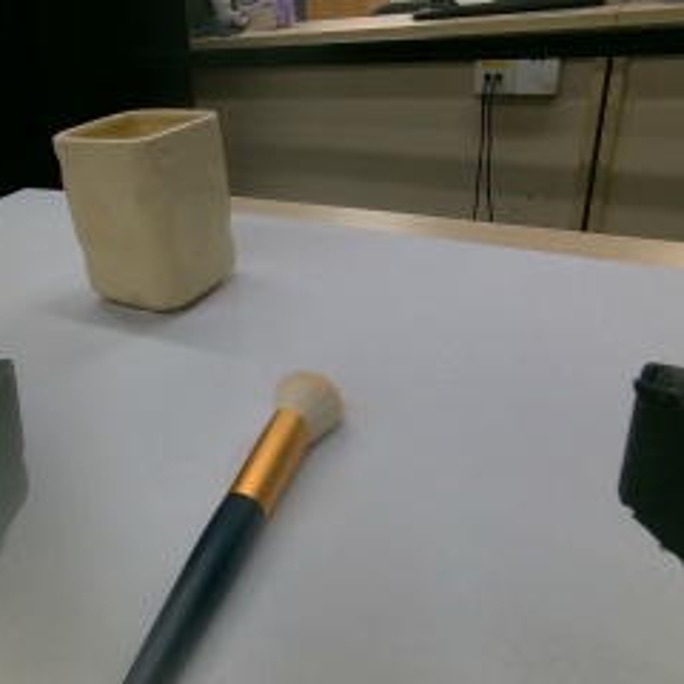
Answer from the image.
If a push sent the cup at pixel column 141, row 158 sliding toward the copper ferrule at pixel column 280, row 448, which direction would it head from the camera's viewpoint, right or left?
[1] left [2] right
=> [2] right
Holding which one near the lens would still let the robot see more of the scene, the copper ferrule at pixel column 280, row 448 or the cup at pixel column 141, row 158?
[1] the copper ferrule [2] the cup
=> [1] the copper ferrule
Once the image is turned upside down by a half-turn rotation, is the cup at pixel column 141, row 158 on the left or right of the copper ferrule at pixel column 280, row 448?
[1] left [2] right
=> [2] right
In image coordinates where y increases downward, which object has the smaller y value: the brush at pixel column 309, row 411 or the cup at pixel column 141, row 158?
[1] the brush [2] the cup
=> [2] the cup
Compared with the copper ferrule at pixel column 280, row 448, is the cup at pixel column 141, row 158 the object that calls for a narrower grip from the robot hand?
[1] yes [2] no
=> [2] no
